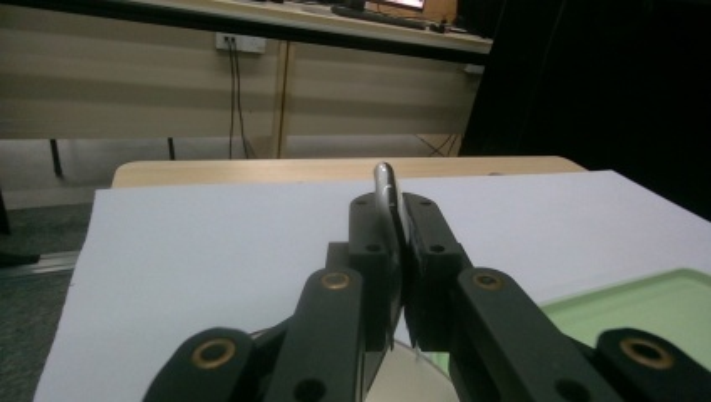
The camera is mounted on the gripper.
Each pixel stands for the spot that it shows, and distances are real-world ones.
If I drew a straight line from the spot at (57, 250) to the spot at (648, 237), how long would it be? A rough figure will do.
1.44 m

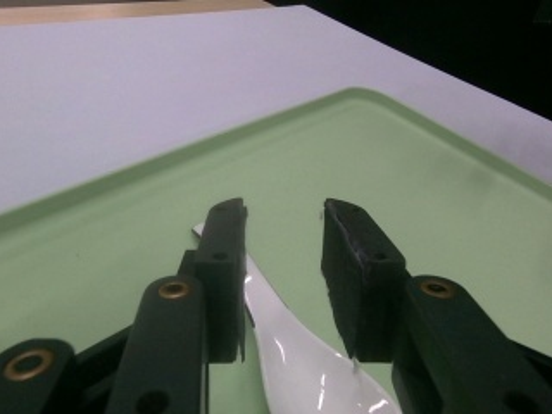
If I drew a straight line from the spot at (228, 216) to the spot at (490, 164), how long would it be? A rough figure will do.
0.31 m

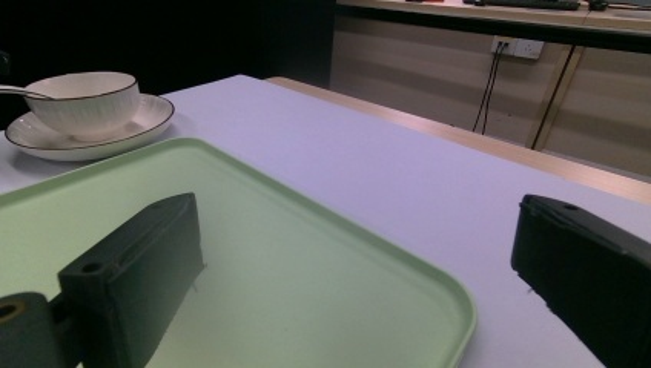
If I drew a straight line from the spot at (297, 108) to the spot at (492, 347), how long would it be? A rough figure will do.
0.41 m

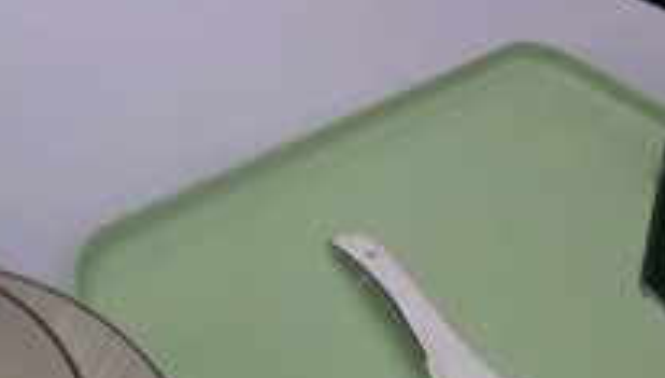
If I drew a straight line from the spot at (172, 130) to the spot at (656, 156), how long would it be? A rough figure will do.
0.28 m

